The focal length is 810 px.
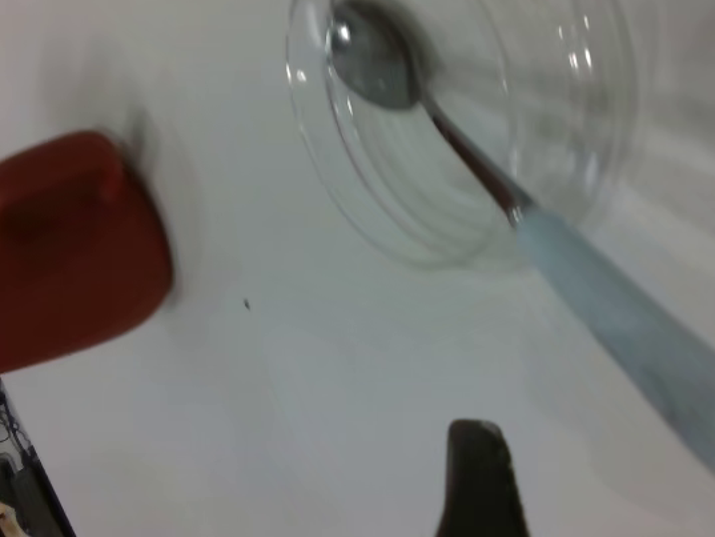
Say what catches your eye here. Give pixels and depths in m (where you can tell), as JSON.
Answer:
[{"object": "spoon", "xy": [531, 231]}, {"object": "lid", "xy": [465, 89], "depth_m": 0.190}, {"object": "red cup", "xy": [55, 251], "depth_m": 0.333}]

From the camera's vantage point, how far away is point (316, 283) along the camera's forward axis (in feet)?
0.91

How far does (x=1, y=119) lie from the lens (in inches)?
20.15

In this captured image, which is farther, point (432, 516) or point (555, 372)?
point (432, 516)

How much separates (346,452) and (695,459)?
0.497ft

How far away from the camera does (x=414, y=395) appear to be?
257 mm

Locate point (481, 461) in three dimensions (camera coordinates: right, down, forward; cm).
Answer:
(1.6, 2.6, 10.9)

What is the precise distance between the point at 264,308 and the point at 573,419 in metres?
0.15

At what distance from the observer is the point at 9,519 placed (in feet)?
7.25

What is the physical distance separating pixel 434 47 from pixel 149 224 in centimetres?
20.5

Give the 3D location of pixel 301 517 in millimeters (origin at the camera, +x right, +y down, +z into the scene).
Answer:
(-25, 112, 367)

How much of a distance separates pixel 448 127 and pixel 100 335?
22.6 centimetres

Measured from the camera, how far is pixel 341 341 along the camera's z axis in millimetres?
280

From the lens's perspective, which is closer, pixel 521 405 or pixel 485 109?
pixel 485 109

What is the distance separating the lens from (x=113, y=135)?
373mm

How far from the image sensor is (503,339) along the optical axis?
21.4 centimetres

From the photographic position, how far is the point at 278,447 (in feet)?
1.17

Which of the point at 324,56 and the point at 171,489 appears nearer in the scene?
the point at 324,56
